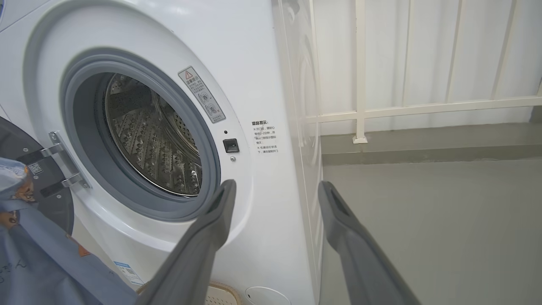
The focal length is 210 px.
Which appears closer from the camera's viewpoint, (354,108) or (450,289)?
(450,289)

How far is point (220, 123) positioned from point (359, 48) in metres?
0.801

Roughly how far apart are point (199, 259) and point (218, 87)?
246 mm

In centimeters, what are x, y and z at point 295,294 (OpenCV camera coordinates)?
(4.7, 29.2, 41.7)

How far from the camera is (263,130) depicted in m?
0.267

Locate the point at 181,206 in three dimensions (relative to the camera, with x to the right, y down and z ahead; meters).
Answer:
(-0.187, 0.113, 0.423)

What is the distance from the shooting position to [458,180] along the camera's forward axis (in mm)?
780

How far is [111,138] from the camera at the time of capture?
1.571ft

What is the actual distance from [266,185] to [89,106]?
39.5cm

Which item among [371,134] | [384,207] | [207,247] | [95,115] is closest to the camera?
[207,247]

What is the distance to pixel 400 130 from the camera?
108.3 centimetres

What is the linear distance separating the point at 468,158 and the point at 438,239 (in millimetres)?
508

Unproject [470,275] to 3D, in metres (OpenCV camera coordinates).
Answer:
(0.482, 0.303, 0.476)

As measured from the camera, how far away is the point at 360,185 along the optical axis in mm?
880

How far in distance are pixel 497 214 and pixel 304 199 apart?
2.337 ft

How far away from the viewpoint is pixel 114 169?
1.535 ft

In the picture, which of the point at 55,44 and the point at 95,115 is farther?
the point at 95,115

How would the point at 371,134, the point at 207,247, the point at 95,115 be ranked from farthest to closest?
the point at 371,134
the point at 95,115
the point at 207,247

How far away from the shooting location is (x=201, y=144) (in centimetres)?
32.3

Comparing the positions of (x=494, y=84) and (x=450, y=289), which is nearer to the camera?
(x=450, y=289)

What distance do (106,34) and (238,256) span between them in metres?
0.424

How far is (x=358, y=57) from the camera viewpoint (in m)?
0.869

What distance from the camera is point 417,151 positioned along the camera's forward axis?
2.998 ft
